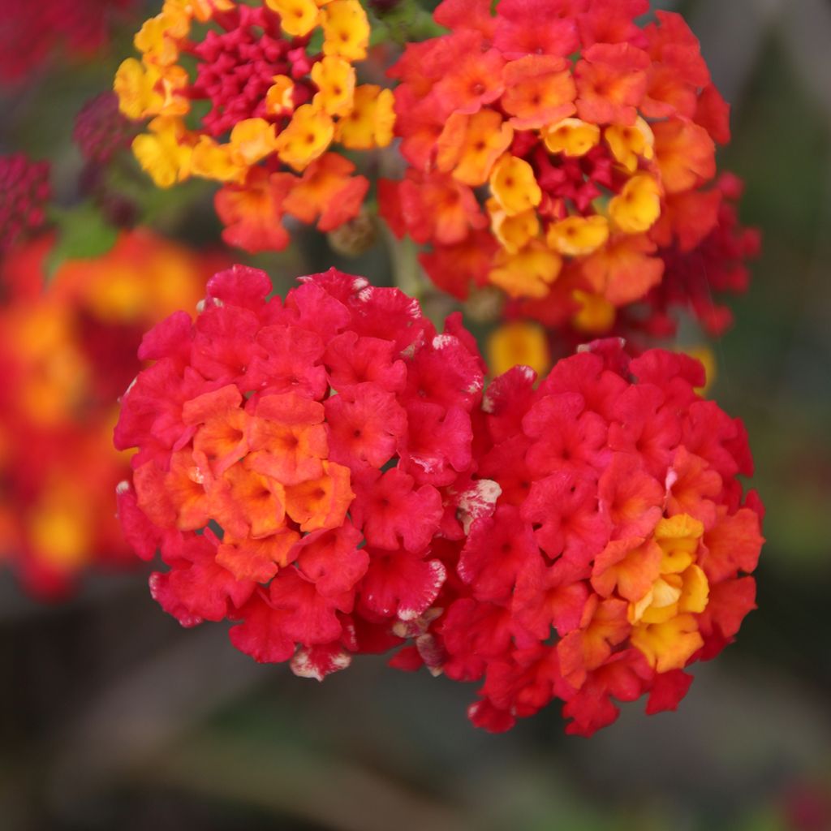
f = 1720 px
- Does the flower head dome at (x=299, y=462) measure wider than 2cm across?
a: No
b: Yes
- b
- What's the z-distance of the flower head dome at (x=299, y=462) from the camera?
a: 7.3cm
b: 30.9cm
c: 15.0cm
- c
